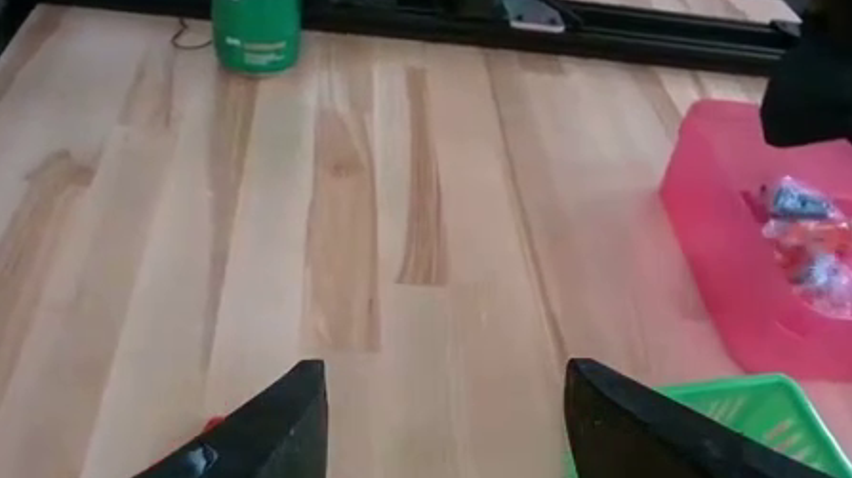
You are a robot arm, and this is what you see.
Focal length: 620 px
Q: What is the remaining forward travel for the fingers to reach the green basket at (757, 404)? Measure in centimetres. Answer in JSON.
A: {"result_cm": 15.3}
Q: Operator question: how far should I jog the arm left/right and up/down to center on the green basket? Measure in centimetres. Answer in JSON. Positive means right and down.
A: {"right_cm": 15.3, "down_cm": 9.5}
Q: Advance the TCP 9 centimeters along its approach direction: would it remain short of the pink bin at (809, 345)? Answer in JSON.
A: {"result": true}
